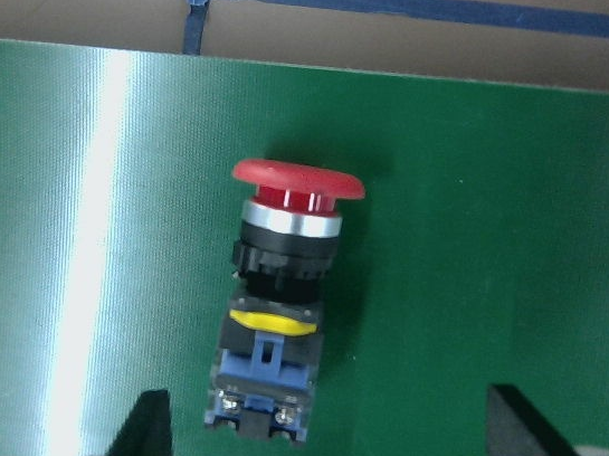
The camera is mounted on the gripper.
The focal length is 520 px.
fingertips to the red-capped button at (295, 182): 0.069 m.
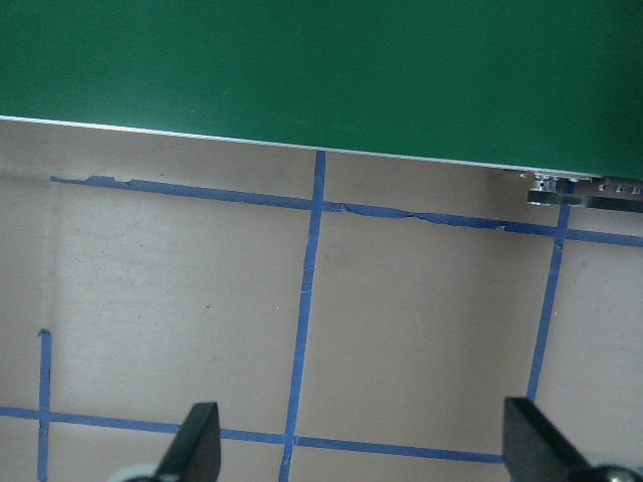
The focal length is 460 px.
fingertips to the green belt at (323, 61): 0.275 m.
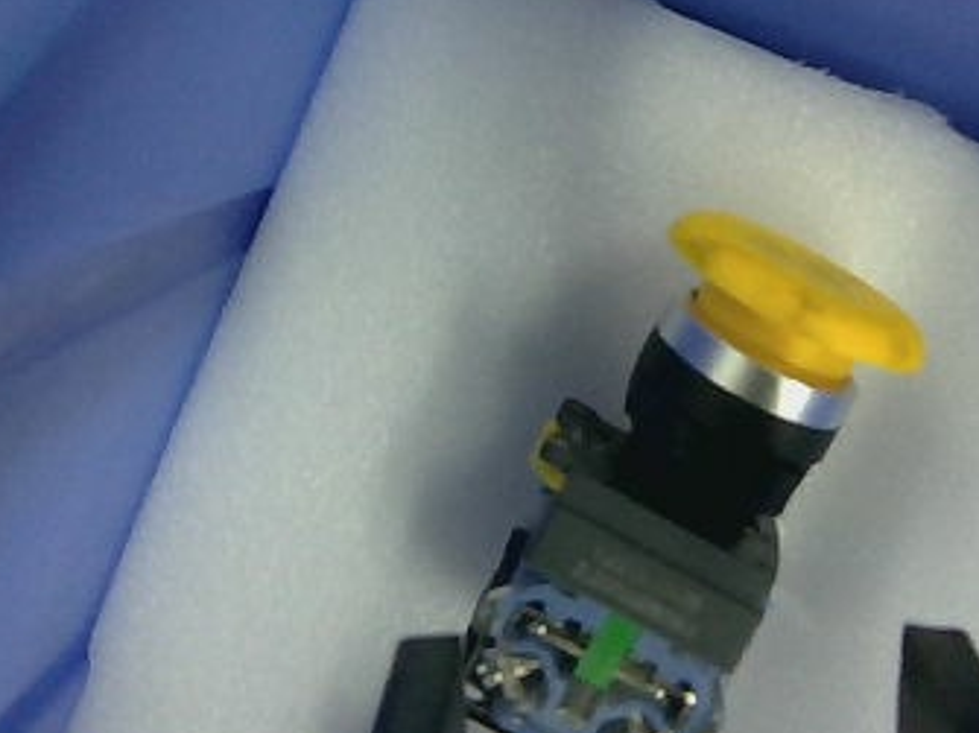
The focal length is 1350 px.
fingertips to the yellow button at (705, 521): 0.037 m.
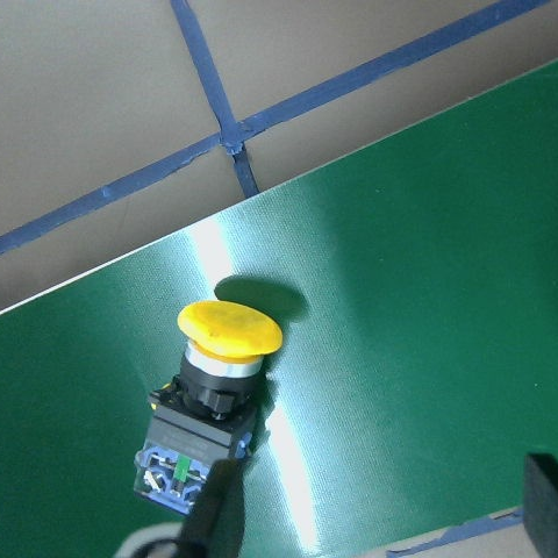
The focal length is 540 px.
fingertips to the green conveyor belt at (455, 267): 0.081 m.
